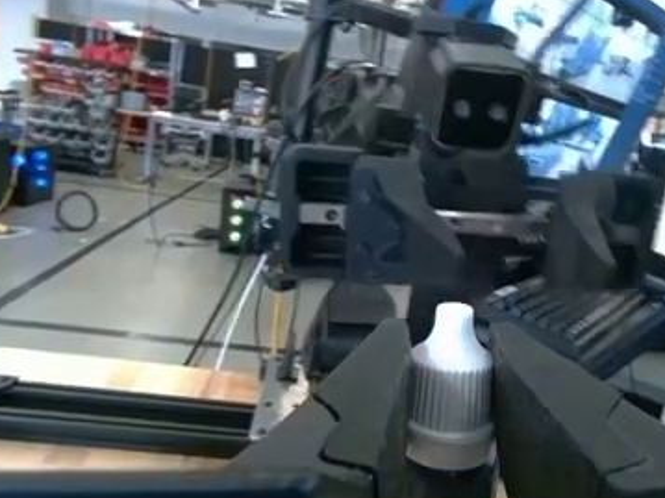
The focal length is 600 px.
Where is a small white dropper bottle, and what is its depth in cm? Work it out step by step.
Pixel: (447, 380)
Opposite edges: (447, 471), (457, 303)
Size in pixels = √((457 - 447)² + (471 - 303)²) = 168 px
Physical size ≈ 2.6 cm
Depth = focal length · physical size / size in pixels = 600 · 2.6 / 168 = 9.3 cm
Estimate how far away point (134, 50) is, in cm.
511.2
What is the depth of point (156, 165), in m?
5.433
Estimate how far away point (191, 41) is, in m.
5.153
